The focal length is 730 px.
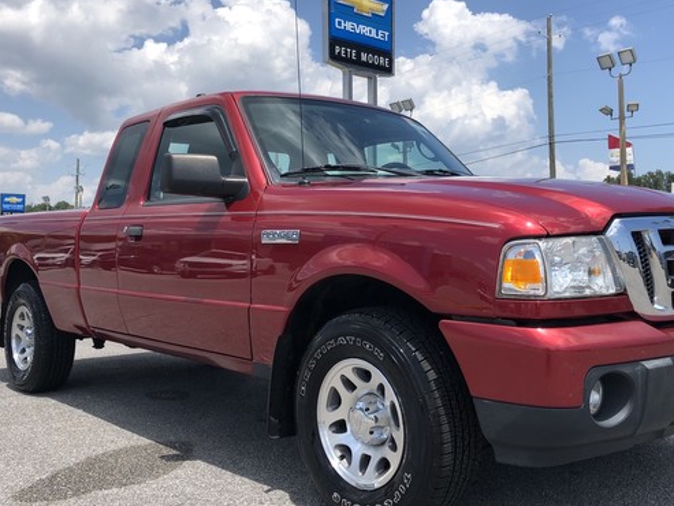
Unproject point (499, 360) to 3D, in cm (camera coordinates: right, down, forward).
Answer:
(56, 37, 252)

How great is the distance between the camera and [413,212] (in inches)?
112

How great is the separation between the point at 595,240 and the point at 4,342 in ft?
16.4

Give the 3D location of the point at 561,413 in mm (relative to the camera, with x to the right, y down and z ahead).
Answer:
(761, 545, 2455)

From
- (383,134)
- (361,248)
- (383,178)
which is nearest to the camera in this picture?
(361,248)

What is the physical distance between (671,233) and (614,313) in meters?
0.48

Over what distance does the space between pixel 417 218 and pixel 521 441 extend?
904 mm

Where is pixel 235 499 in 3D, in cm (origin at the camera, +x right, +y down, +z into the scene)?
(-46, 112, 335)

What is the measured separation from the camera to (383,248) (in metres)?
2.88

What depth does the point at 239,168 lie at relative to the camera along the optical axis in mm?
3768

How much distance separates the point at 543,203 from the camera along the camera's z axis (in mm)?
2708

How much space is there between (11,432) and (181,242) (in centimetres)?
174

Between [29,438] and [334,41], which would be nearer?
[29,438]

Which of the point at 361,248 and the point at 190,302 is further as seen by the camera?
the point at 190,302

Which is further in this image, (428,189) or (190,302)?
(190,302)

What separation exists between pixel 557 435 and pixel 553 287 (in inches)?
19.9

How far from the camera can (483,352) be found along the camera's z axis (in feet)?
8.39

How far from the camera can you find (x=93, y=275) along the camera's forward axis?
15.8 feet

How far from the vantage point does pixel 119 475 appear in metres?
3.71

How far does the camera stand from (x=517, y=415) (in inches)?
98.4

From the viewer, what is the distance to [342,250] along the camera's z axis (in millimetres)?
3024

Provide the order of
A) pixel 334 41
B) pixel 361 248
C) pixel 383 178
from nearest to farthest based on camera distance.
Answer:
pixel 361 248 → pixel 383 178 → pixel 334 41

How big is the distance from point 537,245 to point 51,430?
134 inches
